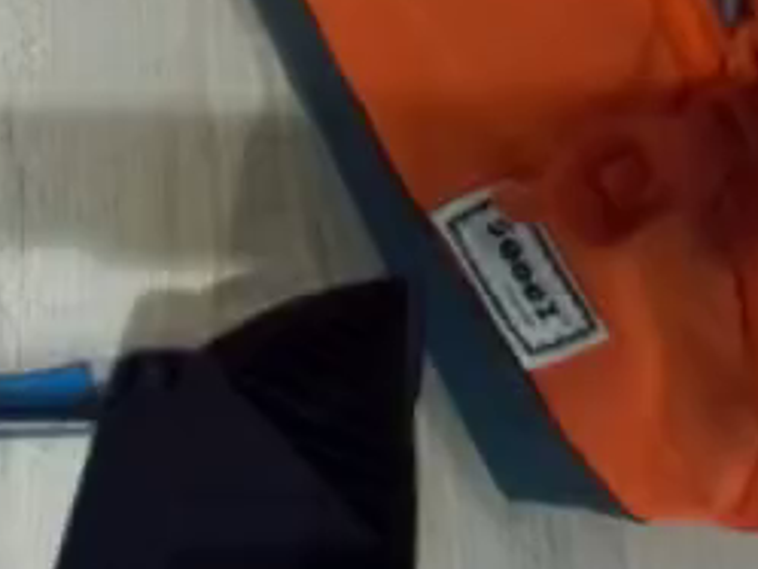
Compute the depth of the small white tag in camera coordinates. Measure in cm.
20.9 centimetres
Work out how long the small white tag is. Measure in cm.
3.5 centimetres
